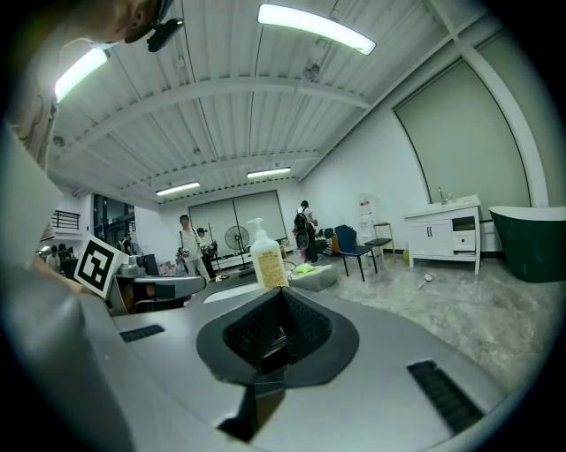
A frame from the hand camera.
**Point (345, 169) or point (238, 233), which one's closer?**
point (345, 169)

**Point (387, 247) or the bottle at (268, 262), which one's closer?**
the bottle at (268, 262)

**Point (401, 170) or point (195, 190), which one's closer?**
point (401, 170)

